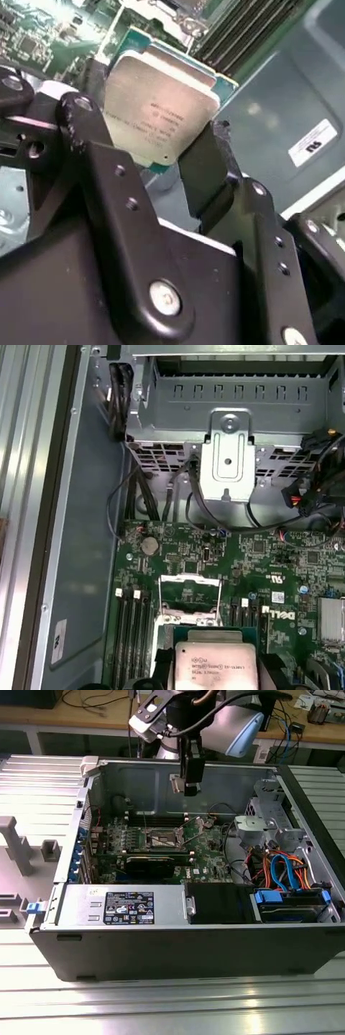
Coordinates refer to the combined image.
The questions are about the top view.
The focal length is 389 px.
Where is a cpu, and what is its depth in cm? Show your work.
Pixel: (161, 107)
Opposite edges: (105, 78), (202, 130)
Apparent span = sqrt((202 - 105)**2 + (130 - 78)**2) = 110 px
True span ~ 4.3 cm
Depth = focal length * true span / apparent span = 389 * 4.3 / 110 = 15.2 cm
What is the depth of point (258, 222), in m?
0.099
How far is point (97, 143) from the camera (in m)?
0.098
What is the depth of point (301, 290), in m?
0.083
